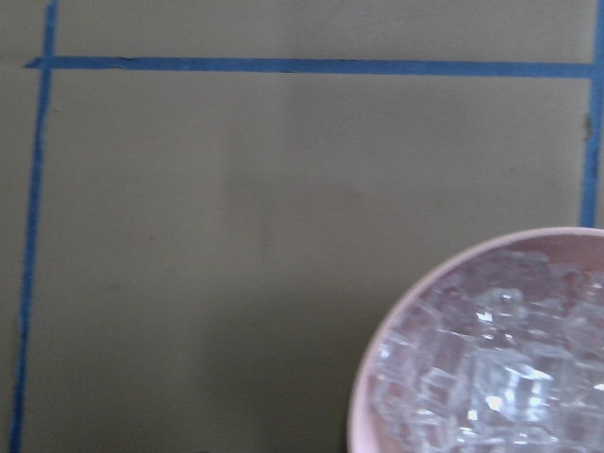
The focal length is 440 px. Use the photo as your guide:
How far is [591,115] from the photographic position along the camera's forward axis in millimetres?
296

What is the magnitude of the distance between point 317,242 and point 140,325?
15.1 centimetres

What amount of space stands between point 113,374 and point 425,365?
0.235 meters

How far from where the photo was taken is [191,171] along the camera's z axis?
32.9 centimetres

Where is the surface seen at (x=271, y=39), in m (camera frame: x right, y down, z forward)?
(-0.023, -0.137, 0.322)

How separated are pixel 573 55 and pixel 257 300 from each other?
0.280 m

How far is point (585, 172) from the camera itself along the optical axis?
0.975 feet

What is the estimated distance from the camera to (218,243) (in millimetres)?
327

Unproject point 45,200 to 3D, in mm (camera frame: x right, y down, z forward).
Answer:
(-202, -19, 343)

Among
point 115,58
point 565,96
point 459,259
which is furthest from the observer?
point 115,58

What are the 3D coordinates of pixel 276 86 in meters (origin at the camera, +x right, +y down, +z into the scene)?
(-0.019, -0.102, 0.322)

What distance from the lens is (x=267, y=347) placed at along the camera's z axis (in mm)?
323

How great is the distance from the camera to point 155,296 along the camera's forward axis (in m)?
0.333

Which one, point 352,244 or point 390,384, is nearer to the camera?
point 390,384

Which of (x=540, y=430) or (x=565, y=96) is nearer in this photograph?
(x=540, y=430)

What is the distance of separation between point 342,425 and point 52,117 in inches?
12.71

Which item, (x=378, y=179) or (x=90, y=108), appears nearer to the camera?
(x=378, y=179)

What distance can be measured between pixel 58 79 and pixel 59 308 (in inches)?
7.05

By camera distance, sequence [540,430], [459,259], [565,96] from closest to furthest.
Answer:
[459,259]
[540,430]
[565,96]

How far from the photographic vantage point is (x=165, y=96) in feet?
1.087

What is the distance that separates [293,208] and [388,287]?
0.292 feet

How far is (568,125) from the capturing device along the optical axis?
11.74 inches

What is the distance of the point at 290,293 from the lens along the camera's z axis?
1.054 feet
